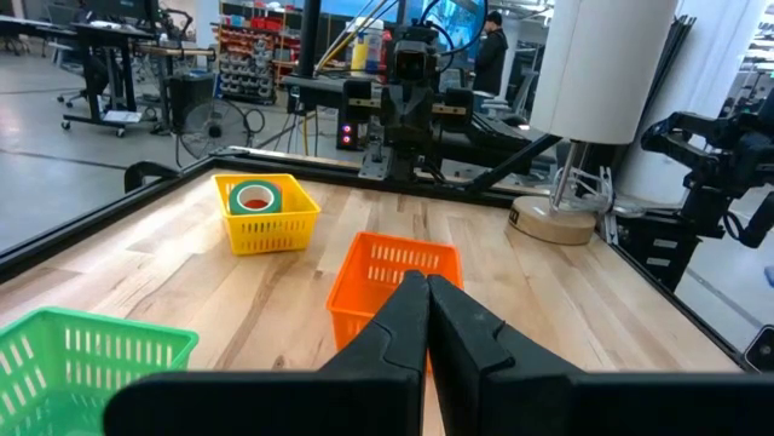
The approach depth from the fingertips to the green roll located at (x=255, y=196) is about 37.7 cm.
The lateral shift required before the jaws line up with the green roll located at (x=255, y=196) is 18.1 cm to the left.
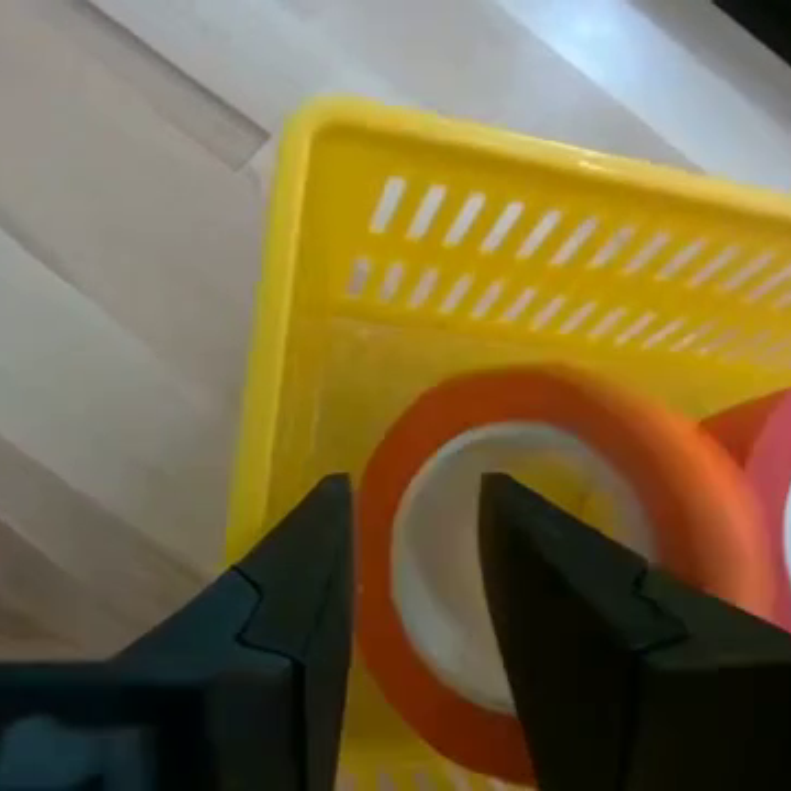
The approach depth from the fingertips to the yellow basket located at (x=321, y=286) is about 5.0 cm.
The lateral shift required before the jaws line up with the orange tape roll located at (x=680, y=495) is 3.5 cm to the right.
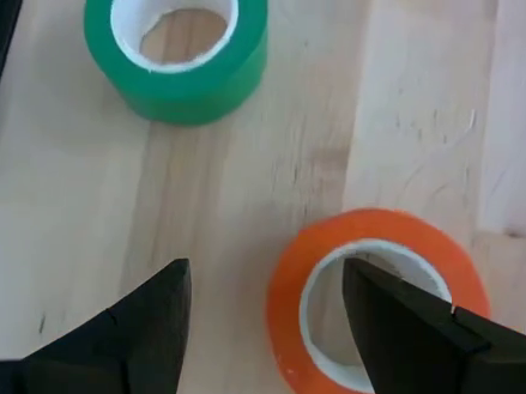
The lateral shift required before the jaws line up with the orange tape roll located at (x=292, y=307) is 0.5 cm to the right.
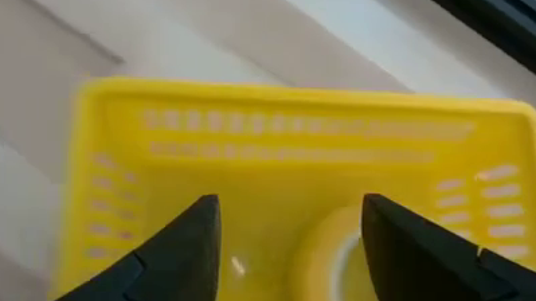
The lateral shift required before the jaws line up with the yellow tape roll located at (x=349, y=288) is 2.4 cm to the right.
